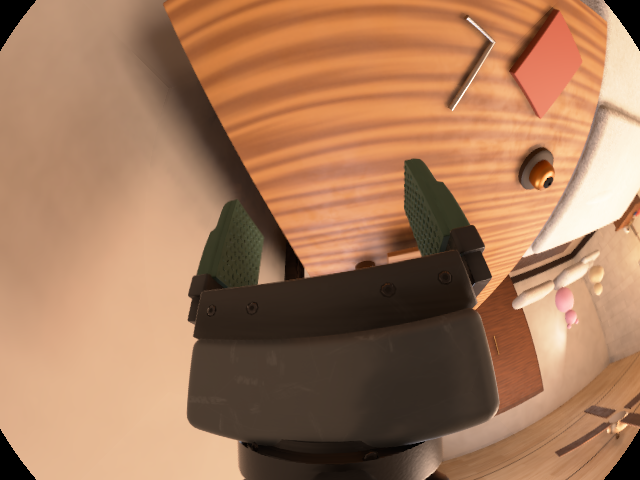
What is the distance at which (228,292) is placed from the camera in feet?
0.247

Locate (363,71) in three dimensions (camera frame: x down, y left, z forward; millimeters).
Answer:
(-172, -44, 180)

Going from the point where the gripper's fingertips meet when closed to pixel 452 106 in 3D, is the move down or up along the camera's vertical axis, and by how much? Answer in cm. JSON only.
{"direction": "up", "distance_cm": 13.4}

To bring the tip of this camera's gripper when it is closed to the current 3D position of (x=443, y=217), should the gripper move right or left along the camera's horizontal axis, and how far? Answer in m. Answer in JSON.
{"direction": "right", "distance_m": 0.046}

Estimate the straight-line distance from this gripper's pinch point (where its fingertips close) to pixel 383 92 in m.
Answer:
0.167

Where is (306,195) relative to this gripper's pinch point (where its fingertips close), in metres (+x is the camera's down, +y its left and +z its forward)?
(-0.041, 0.022, 0.184)

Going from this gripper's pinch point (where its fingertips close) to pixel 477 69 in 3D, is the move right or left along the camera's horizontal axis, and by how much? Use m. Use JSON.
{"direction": "right", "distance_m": 0.173}

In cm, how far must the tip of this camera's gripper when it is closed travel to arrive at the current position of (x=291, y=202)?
20.0

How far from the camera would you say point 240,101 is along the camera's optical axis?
0.199m

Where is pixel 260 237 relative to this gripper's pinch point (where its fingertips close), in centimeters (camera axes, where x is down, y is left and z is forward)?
(2.0, 4.2, 1.7)

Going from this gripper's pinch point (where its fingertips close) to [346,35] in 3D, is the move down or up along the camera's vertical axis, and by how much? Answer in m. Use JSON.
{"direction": "up", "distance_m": 0.173}

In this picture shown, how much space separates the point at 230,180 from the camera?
19.64 inches

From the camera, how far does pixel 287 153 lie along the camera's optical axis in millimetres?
258

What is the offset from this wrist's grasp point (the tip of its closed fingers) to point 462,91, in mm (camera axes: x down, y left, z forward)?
(-148, -160, 50)

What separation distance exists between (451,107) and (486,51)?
0.293 ft

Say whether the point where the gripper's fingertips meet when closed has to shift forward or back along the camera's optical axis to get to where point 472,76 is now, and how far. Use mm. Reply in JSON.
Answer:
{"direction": "forward", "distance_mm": 32}

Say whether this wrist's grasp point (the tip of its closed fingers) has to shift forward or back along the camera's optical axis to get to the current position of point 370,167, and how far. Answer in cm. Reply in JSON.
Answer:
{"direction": "forward", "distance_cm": 14.9}

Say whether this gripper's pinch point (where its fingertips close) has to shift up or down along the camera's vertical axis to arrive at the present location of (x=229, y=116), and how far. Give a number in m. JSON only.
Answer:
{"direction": "up", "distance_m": 0.117}
